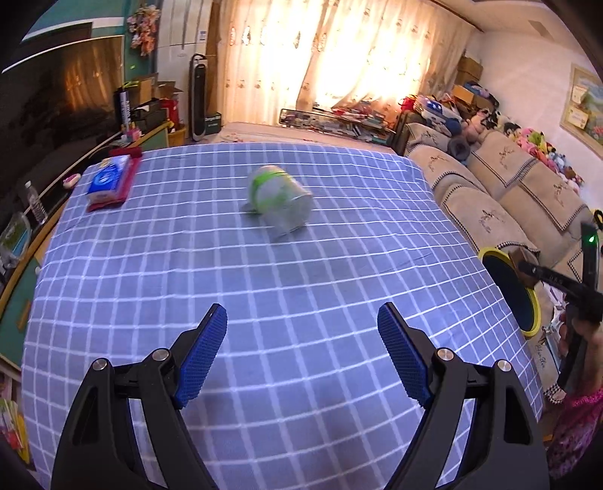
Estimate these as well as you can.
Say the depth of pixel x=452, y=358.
6.4 centimetres

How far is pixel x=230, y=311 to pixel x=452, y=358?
15.8 centimetres

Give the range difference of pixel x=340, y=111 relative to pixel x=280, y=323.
207.9 centimetres

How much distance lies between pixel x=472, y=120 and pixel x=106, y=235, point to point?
281.0 centimetres

